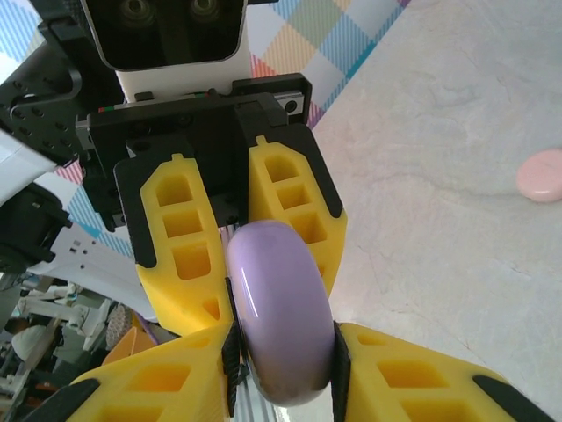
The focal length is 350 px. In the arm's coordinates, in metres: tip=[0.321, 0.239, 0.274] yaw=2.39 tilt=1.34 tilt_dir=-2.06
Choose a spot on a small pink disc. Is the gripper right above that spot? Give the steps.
Small pink disc: at (539, 175)
Spot straight below the gripper: (282, 342)
Gap right in the image ≈ 0.077 m
Gap up in the image ≈ 0.195 m
Image right, in the arm's axes = (cos(yaw), sin(yaw)) = (cos(2.39), sin(2.39)) = (-0.731, 0.683)
Image up, in the arm's axes = (-sin(yaw), cos(yaw)) = (-0.683, -0.731)
Move = gap right × image right + gap up × image up = 0.077 × (-0.731, 0.683) + 0.195 × (-0.683, -0.731) = (-0.189, -0.090) m
Target = tip + move = (0.321, 0.239) + (-0.189, -0.090) = (0.132, 0.149) m
Length of the move = √((-0.189)² + (-0.090)²) = 0.209 m
Lined up (within 0.02 m)? 0.209 ≥ 0.02, so no
